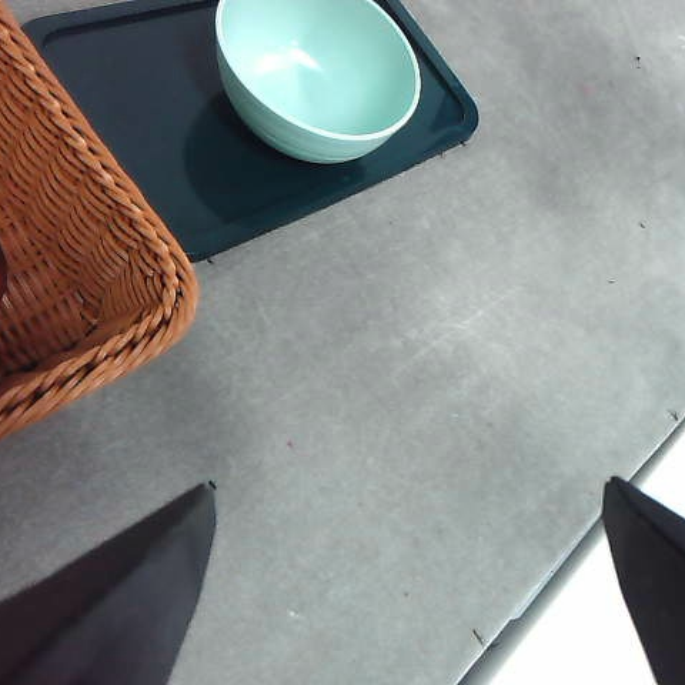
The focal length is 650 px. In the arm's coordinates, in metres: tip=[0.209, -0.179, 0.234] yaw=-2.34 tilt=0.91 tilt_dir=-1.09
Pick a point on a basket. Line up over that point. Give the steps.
Basket: at (102, 296)
Spot straight below the gripper: (242, 615)
Offset right in the image ≈ -0.086 m
Offset up in the image ≈ 0.133 m
Image right, in the arm's axes = (cos(yaw), sin(yaw)) = (cos(-2.34), sin(-2.34)) = (-0.696, -0.718)
Image up, in the arm's axes = (-sin(yaw), cos(yaw)) = (0.718, -0.696)
Move = offset right × image right + offset up × image up = -0.086 × (-0.696, -0.718) + 0.133 × (0.718, -0.696) = (0.155, -0.031) m
New position = tip + move = (0.209, -0.179) + (0.155, -0.031) = (0.364, -0.210) m
Length of the move = √(0.155² + (-0.031)²) = 0.158 m
Lined up to begin with (within 0.02 m)? 0.158 ≥ 0.02, so no
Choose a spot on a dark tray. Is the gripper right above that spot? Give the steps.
Dark tray: at (136, 63)
Spot straight below the gripper: (242, 615)
Offset right in the image ≈ -0.099 m
Offset up in the image ≈ 0.294 m
Image right, in the arm's axes = (cos(yaw), sin(yaw)) = (cos(-2.34), sin(-2.34)) = (-0.696, -0.718)
Image up, in the arm's axes = (-sin(yaw), cos(yaw)) = (0.718, -0.696)
Move = offset right × image right + offset up × image up = -0.099 × (-0.696, -0.718) + 0.294 × (0.718, -0.696) = (0.280, -0.134) m
New position = tip + move = (0.209, -0.179) + (0.280, -0.134) = (0.489, -0.313) m
Length of the move = √(0.280² + (-0.134)²) = 0.310 m
Lined up (within 0.02 m)? 0.310 ≥ 0.02, so no
